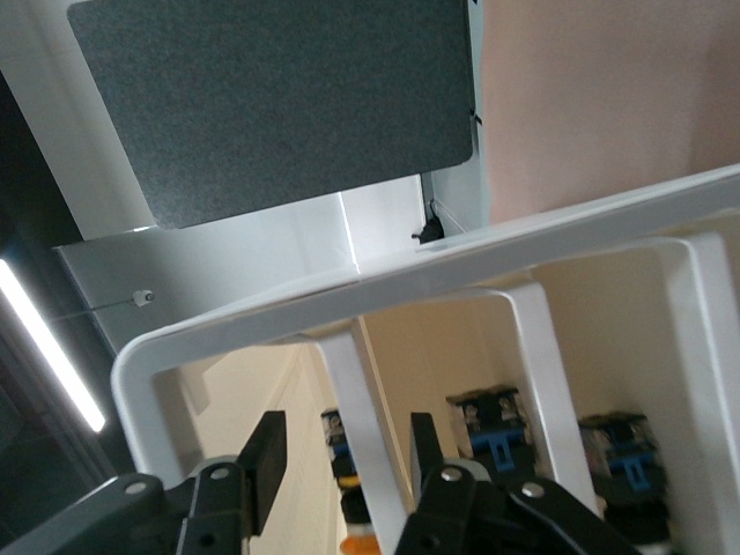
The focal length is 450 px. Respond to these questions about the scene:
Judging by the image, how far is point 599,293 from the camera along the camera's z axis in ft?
0.754

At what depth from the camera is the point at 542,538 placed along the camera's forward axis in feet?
0.320

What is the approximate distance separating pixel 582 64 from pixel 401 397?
304mm

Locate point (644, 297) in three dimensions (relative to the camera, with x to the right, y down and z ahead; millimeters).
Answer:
(120, 7, 196)

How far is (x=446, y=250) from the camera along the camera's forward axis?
146mm

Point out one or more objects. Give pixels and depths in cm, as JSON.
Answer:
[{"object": "orange-capped button", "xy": [356, 535], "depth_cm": 22.8}]

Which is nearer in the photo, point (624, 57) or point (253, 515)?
point (253, 515)

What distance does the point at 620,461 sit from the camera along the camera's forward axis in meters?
0.225

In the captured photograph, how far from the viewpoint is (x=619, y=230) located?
14.7 cm

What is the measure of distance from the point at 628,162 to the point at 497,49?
0.786ft

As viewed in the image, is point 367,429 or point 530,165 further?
point 530,165

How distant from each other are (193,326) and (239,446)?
8.1 centimetres

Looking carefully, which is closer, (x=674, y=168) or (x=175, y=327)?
(x=175, y=327)

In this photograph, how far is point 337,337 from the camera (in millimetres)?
147

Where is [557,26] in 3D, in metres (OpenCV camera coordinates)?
(0.153, -0.213, 0.369)

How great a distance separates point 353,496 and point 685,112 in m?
0.291

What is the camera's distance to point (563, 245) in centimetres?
14.6

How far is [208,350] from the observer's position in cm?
14.0
